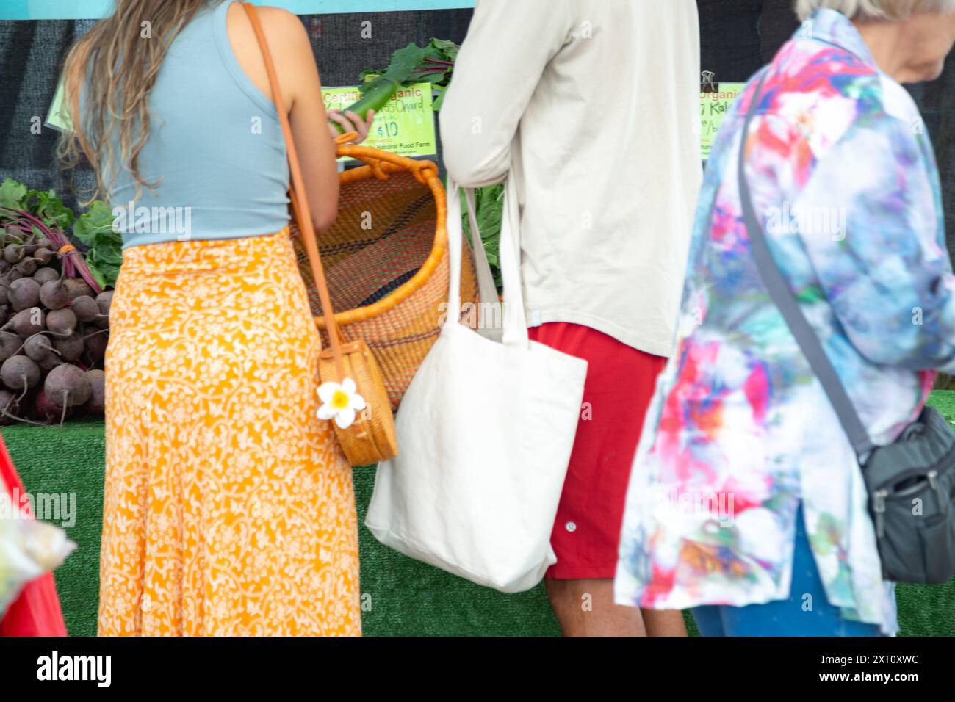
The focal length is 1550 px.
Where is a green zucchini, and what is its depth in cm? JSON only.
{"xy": [372, 99], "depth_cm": 301.8}
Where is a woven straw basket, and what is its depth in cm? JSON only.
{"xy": [387, 262], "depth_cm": 286.7}
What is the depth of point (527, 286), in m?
2.46
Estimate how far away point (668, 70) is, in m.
2.45
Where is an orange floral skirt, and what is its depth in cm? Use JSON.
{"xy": [222, 450], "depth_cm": 233.3}
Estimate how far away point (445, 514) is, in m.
2.47
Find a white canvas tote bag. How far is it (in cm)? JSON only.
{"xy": [483, 437], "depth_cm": 243.4}
